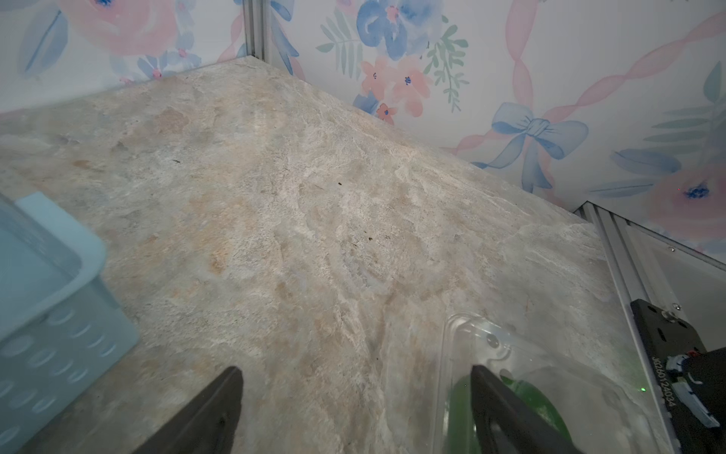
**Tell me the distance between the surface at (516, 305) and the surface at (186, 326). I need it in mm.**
Approximately 315 millimeters.

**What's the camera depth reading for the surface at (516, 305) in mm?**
Approximately 277 millimeters.

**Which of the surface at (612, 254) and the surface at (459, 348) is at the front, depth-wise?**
The surface at (459, 348).

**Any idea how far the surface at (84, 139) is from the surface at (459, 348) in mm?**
Approximately 440 millimeters.

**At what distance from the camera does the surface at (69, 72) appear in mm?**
Approximately 322 millimeters.

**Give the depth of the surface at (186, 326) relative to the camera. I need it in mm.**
Approximately 191 millimeters.

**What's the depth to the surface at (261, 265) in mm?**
Approximately 238 millimeters.

